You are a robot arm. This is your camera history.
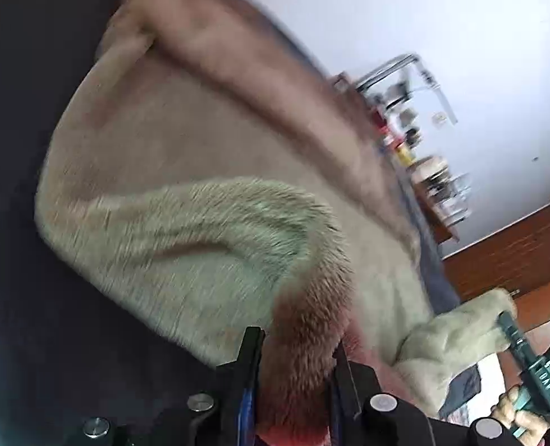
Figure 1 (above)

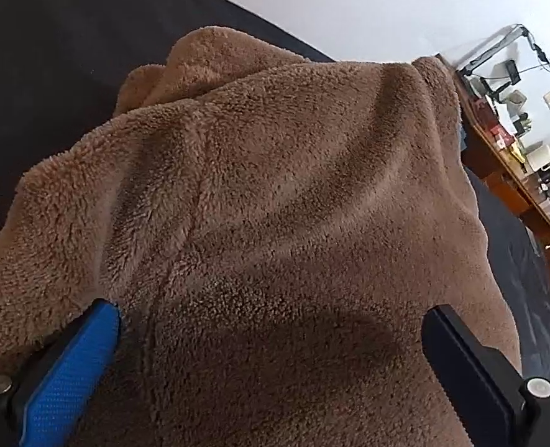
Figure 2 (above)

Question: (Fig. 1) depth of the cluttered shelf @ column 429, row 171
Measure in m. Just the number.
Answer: 2.542

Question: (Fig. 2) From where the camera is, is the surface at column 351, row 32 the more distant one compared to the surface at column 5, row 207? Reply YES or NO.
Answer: YES.

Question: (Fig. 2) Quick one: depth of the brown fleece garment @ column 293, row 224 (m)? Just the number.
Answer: 0.130

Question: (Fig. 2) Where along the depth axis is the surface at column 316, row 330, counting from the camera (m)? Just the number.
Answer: 0.120

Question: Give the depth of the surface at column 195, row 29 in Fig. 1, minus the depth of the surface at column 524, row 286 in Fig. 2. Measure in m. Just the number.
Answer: -0.133

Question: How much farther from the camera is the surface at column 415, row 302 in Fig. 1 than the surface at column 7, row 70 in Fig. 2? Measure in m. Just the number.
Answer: 0.336

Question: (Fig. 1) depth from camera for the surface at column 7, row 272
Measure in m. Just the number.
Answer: 0.106

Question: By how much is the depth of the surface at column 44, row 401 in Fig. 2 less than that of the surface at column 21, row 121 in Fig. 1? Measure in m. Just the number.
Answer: 0.063

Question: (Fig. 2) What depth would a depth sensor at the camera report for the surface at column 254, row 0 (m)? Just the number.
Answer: 1.261

